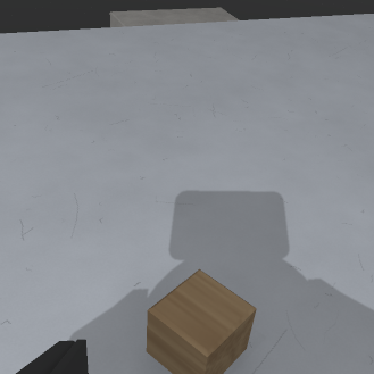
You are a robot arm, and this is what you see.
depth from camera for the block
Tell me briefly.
Close to 160 mm.
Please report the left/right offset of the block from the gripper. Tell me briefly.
10 mm left, roughly.
